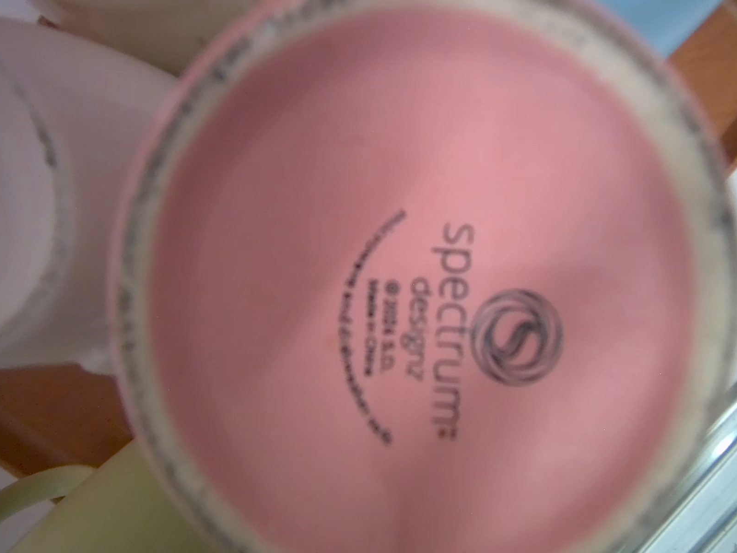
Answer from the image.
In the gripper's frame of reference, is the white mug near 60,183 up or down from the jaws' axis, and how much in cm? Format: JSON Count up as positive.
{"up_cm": 7.7}
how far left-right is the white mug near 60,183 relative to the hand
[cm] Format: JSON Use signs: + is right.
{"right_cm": -5.8}
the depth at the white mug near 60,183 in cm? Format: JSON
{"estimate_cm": 5.3}
